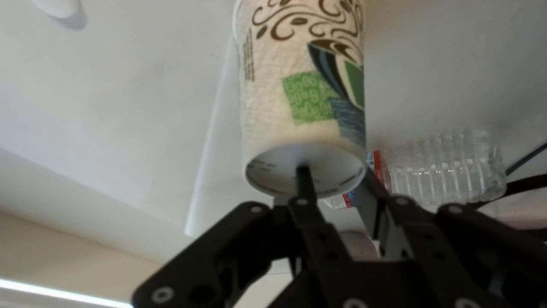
please estimate depth for the point at (504, 103)
Reply in plain English. The point at (504, 103) sits about 26.3cm away.
Give the depth of the paper cup at (299, 98) relative to the camera. Reply in plain English. About 13.9cm from the camera.
Find the distance between the point at (233, 273) and the camera. Reply in plain English. Roughly 10.2cm.
Verify: the point at (195, 218) has smaller depth from the camera than the point at (124, 191). No
